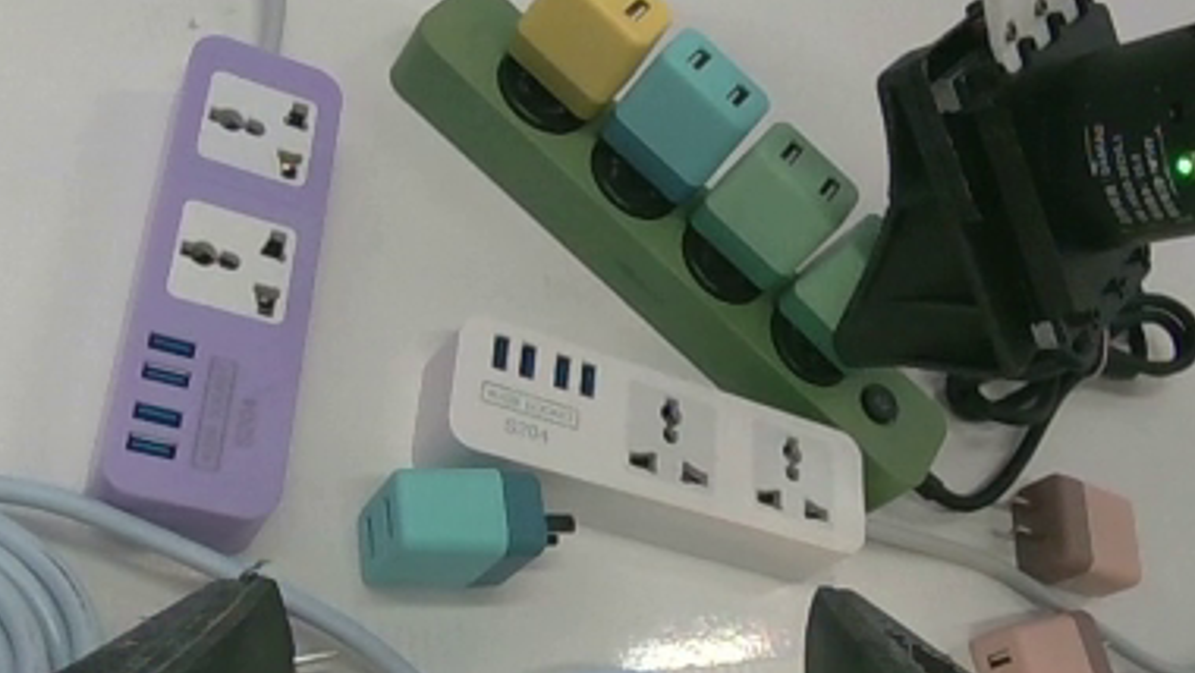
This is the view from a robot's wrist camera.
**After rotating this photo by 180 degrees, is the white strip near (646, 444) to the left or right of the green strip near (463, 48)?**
left

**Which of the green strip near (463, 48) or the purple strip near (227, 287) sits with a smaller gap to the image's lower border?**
the purple strip

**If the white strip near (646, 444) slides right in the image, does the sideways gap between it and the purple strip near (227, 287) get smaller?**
no

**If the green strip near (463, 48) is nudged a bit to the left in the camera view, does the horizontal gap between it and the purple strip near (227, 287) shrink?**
yes

